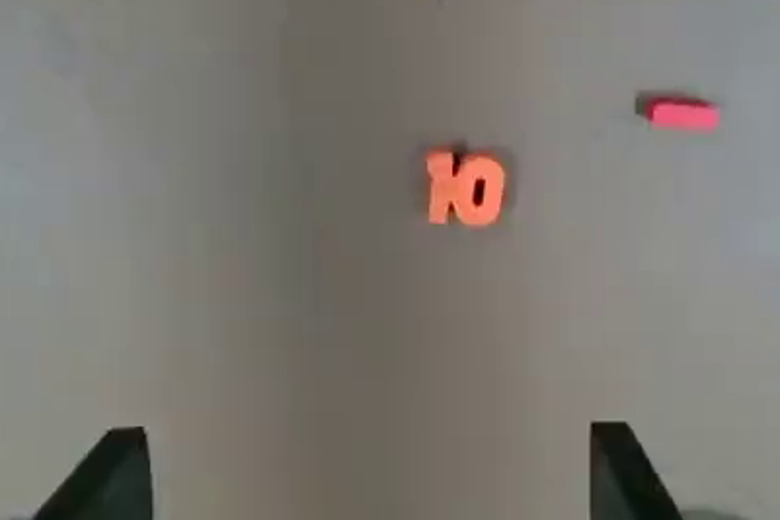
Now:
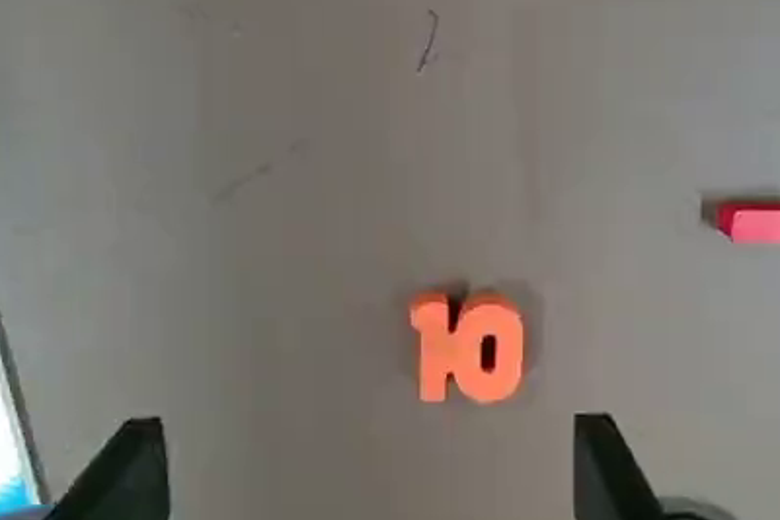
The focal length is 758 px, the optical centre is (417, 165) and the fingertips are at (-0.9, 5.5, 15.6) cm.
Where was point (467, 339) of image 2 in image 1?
[465, 181]
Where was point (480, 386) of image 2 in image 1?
[471, 214]
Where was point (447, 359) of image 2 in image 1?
[450, 194]
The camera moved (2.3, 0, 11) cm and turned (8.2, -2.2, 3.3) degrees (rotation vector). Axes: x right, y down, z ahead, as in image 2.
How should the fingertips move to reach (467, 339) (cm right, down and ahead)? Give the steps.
In image 1: (465, 181)
Lens distortion: small
With the camera's turn undone = (465, 181) rotated by (-8.2, 2.2, -3.3) degrees = (499, 287)
Parallax in y = 287 - 339 = -52 px
Pixels from centre = 287 - 165 = 122 px
Depth = (focal length · move down - pixels from centre · move ahead) / parallax = (758 · 0 - 122 · 11) / (-52) = (0 - 1342) / (-52) = -1342 / (-52) = 25.8 cm
Right of the camera = (x - centre x) · depth / focal length = (467 - 417) · 25.8 / 758 = 1.7 cm
Down from the camera = (y - centre y) · depth / focal length = (339 - 165) · 25.8 / 758 = 5.9 cm
Offset = (right, down, depth) - fingertips = (1.7, 5.9, 25.8) - (-0.9, 5.5, 15.6) = (2.6, 0.4, 10.2) cm
Between the fingers? no
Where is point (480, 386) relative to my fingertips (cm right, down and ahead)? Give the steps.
In image 1: (471, 214)
Lens distortion: small
With the camera's turn undone = (471, 214) rotated by (-8.2, 2.2, -3.3) degrees = (508, 321)
Parallax in y = 321 - 386 = -65 px
Pixels from centre = 321 - 165 = 156 px
Depth = (focal length · move down - pixels from centre · move ahead) / parallax = (758 · 0 - 156 · 11) / (-65) = (0 - 1716) / (-65) = -1716 / (-65) = 26.4 cm
Right of the camera = (x - centre x) · depth / focal length = (480 - 417) · 26.4 / 758 = 2.2 cm
Down from the camera = (y - centre y) · depth / focal length = (386 - 165) · 26.4 / 758 = 7.7 cm
Offset = (right, down, depth) - fingertips = (2.2, 7.7, 26.4) - (-0.9, 5.5, 15.6) = (3.1, 2.2, 10.8) cm
Between the fingers? no
